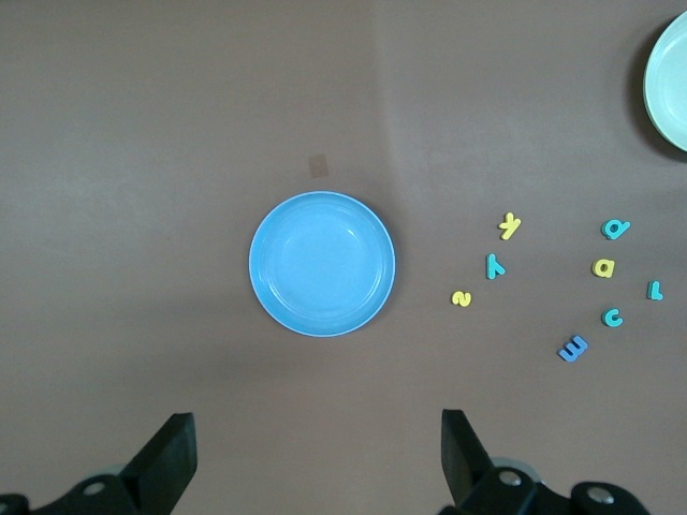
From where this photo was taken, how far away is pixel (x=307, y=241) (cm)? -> 57.6
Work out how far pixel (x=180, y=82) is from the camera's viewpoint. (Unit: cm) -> 56.4
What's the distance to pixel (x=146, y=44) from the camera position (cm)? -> 56.0
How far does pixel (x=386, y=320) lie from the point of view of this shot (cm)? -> 59.1
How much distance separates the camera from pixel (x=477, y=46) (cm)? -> 55.0
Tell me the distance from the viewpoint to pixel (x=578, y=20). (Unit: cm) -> 54.4
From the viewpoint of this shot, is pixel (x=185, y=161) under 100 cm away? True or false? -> True
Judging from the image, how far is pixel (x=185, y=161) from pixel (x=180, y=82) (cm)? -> 10.7
